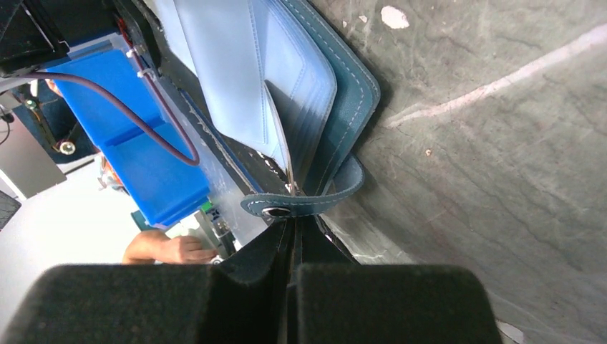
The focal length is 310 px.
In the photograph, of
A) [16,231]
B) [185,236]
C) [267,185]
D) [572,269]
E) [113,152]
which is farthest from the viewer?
[16,231]

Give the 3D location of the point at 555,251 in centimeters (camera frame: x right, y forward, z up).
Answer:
(6.0, 7.4, -2.0)

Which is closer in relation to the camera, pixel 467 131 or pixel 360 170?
pixel 467 131

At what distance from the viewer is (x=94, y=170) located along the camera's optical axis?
2.864m

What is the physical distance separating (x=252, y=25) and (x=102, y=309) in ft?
0.342

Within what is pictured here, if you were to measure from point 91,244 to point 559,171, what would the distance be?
10.999 ft

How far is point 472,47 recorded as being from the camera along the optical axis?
6.4 cm

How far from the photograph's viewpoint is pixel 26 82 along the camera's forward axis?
0.322 meters

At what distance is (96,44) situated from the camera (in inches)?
20.44

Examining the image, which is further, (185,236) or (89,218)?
(89,218)

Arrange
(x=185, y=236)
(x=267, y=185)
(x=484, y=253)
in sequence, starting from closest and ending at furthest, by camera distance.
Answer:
(x=484, y=253), (x=267, y=185), (x=185, y=236)

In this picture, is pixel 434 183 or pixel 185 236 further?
pixel 185 236

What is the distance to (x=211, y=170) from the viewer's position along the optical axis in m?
0.437

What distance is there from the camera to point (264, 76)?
4.96 inches

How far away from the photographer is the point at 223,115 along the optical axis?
0.511 feet

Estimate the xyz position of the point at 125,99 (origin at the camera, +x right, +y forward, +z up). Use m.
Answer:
(-0.310, 0.521, 0.120)

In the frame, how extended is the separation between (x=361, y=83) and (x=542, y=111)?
0.045m

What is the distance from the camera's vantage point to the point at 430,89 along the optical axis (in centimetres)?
7.8

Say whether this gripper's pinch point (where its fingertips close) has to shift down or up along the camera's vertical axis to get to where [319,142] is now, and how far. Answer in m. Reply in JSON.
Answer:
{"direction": "up", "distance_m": 0.030}

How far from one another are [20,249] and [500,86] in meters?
3.619

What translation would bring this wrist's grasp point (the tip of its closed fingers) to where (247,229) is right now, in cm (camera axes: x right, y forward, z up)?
(-8.9, 32.8, -7.2)

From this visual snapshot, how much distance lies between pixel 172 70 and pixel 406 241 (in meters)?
0.279

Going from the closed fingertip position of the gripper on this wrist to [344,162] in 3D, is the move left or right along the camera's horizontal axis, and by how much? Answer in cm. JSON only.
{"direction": "right", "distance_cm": 2.0}

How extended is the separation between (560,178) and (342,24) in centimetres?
6.7

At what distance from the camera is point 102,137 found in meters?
0.493

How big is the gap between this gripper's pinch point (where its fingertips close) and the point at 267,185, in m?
0.102

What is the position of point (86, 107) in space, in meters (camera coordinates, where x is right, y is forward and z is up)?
(-0.358, 0.494, 0.101)
